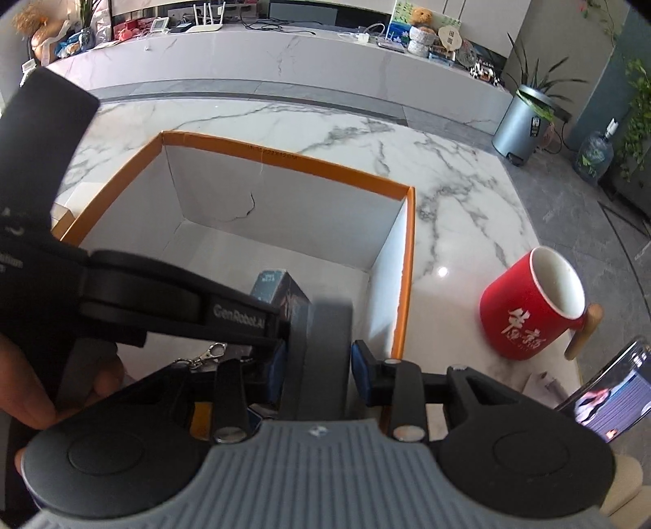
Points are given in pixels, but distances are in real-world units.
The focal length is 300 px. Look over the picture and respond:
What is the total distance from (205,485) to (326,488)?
0.021 metres

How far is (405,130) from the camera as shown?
0.496 m

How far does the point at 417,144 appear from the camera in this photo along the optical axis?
473mm

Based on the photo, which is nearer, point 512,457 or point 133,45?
point 512,457

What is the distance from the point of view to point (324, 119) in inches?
18.60

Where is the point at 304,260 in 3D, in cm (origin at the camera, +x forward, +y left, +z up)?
(29.9, 1.6, 1.3)

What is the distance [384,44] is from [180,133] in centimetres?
159.5

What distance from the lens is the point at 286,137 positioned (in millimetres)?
424

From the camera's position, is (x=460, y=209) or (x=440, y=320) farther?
(x=460, y=209)

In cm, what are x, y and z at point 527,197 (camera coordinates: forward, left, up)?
(120.8, -100.5, 37.4)

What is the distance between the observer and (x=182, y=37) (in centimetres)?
118.2

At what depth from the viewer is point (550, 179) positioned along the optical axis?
4.603 ft

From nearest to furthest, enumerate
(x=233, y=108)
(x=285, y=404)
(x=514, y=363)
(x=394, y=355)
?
1. (x=285, y=404)
2. (x=394, y=355)
3. (x=514, y=363)
4. (x=233, y=108)

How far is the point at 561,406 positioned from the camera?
16.2 cm

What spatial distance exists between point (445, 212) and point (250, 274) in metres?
0.266

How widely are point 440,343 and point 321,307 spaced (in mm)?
184

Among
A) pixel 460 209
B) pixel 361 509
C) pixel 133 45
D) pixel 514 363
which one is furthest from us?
pixel 133 45

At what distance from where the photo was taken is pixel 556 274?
0.795ft

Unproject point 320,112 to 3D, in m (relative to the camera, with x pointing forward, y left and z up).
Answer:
(0.486, 0.001, 0.284)

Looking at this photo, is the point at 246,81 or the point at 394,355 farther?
the point at 246,81

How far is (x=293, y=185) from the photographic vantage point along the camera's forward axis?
9.25 inches

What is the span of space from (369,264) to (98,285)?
0.846 ft

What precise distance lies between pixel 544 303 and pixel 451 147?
1.276ft
